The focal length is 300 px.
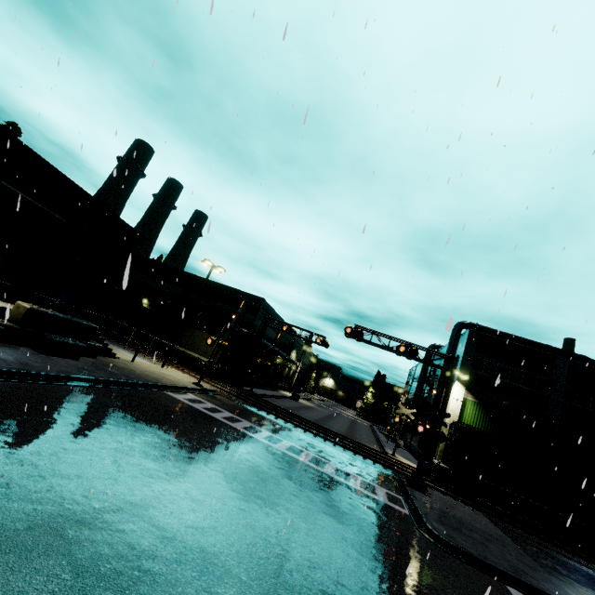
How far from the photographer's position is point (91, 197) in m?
24.6

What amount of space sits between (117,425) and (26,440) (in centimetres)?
323

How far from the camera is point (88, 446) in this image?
8.00 meters

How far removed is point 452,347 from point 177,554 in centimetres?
3283

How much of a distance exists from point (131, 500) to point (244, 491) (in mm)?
3705

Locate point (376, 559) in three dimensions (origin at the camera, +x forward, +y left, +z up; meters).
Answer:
(8.36, -2.21, -7.35)

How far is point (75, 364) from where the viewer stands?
47.9 ft

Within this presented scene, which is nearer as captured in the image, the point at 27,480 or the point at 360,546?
the point at 27,480

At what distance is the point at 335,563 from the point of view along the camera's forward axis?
7.30 metres

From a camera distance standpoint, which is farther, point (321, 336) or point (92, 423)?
point (321, 336)

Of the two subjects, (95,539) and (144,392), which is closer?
(95,539)

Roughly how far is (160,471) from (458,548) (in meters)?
11.2

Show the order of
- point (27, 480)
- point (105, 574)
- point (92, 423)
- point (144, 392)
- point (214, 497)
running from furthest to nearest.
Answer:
point (144, 392)
point (92, 423)
point (214, 497)
point (27, 480)
point (105, 574)

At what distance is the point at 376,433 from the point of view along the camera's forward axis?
49.9m

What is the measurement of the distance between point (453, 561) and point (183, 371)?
23.1 m

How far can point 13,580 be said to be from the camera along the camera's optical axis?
388 centimetres

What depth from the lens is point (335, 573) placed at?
22.7 feet

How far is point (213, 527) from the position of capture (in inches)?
265

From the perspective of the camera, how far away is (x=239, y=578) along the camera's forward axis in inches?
218

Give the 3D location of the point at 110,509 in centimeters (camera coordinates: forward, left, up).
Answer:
(596, 375, -424)

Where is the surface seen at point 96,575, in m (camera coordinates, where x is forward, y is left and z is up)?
(4.43, 3.00, -4.14)

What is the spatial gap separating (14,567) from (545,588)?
52.5 ft

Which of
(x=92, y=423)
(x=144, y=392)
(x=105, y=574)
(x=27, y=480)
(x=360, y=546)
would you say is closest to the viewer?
(x=105, y=574)
